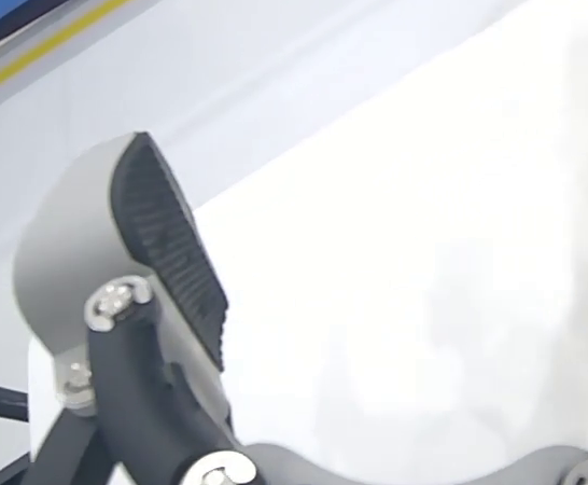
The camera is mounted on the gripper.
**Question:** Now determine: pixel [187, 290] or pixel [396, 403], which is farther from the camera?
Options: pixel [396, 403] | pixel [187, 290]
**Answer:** pixel [396, 403]

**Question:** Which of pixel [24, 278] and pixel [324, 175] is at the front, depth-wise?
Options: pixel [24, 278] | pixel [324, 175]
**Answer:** pixel [24, 278]

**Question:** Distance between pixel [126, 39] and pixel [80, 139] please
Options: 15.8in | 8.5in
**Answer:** 15.8in

